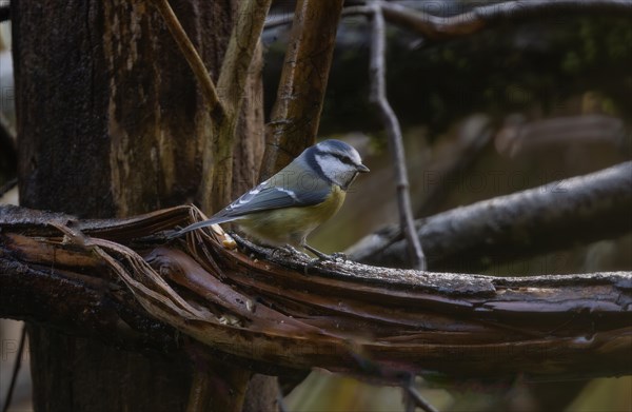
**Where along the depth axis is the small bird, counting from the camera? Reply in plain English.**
The depth of the small bird is 25.0in.

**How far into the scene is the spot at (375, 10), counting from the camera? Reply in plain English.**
In this image, the depth of the spot at (375, 10) is roughly 28.7in.

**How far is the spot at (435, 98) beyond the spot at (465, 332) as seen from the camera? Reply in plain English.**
Compared with the spot at (465, 332), the spot at (435, 98) is farther from the lens by 13.6in.

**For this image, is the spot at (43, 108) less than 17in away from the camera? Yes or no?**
No

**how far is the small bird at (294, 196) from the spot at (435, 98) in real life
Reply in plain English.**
As the crow flies, the spot at (435, 98) to the small bird at (294, 196) is 8.4in.

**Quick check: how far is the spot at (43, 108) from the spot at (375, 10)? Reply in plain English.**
The distance from the spot at (43, 108) to the spot at (375, 10) is 8.7in.

